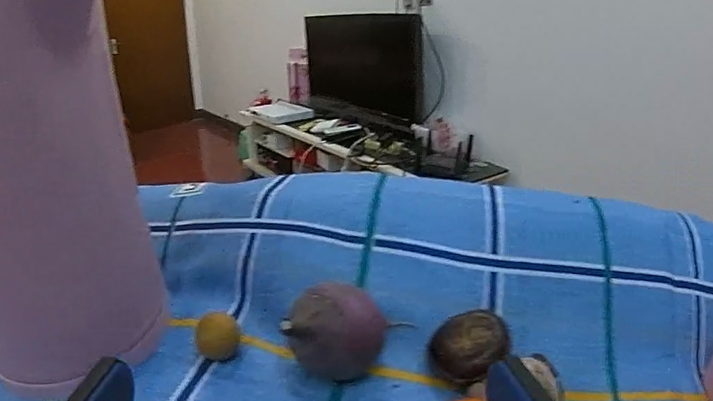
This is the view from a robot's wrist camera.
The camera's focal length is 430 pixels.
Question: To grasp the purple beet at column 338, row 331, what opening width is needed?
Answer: About 1.9 inches.

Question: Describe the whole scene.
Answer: Several round, fruit-like items and a tall pinkish-lilac object sit on a blue cloth with white, navy, green and yellow stripes. Behind them, a black flat-screen television stands on a cluttered low unit against a pale wall. A brown door and a reddish floor are visible at the upper left.

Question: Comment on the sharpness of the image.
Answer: The image is somewhat soft and grainy, with little fine detail.

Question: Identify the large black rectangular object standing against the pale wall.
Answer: It is a flat-screen television.

